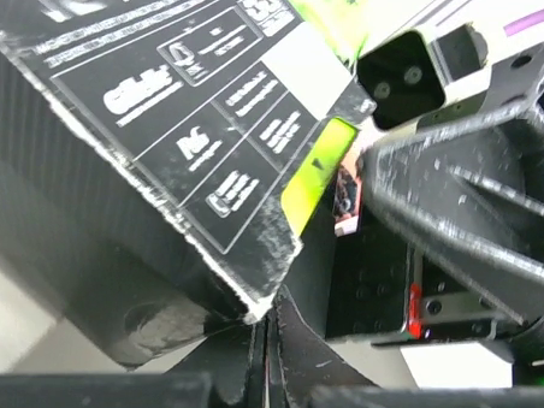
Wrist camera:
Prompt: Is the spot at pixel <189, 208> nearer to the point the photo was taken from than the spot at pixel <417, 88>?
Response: yes

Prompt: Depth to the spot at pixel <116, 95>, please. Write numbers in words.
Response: ten centimetres

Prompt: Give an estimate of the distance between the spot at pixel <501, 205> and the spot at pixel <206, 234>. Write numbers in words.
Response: eight centimetres

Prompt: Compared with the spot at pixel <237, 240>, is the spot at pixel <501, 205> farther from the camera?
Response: yes

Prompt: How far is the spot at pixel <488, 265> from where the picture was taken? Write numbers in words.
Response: eleven centimetres

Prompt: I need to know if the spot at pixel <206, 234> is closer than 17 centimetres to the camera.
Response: yes

